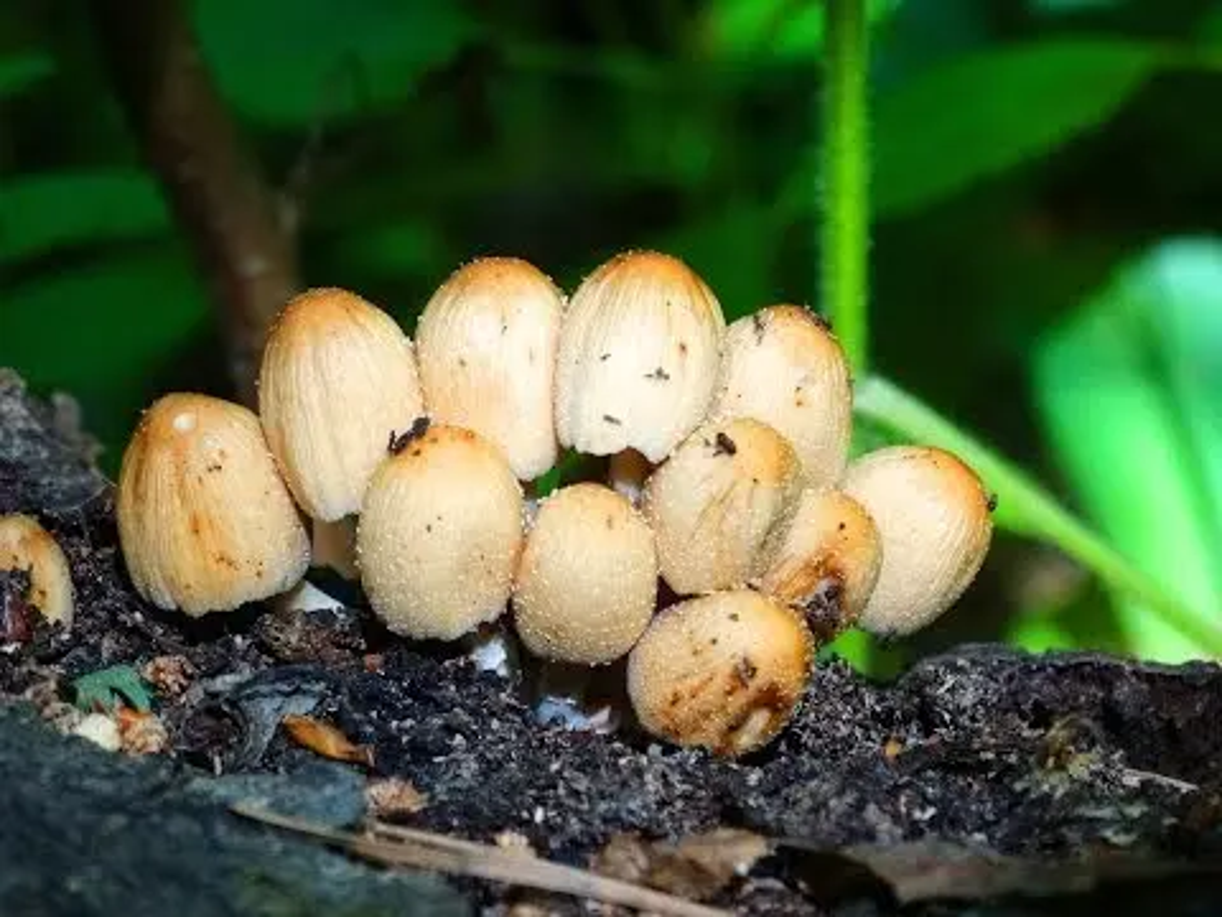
1. what is distance of the green leaf at (996, 113) to the camera
around 18.5 in
2. Find the distance between the spot at pixel (688, 388) and the camera.
around 11.6 in
3. Where along the depth axis is the mushroom cluster, counting from the camera?
around 11.2 in
4. how far away is the spot at pixel (1190, 103) from the camera in this shot
around 24.3 in
5. At what distance from the camera does the mushroom at (334, 406) appear?
around 11.5 in
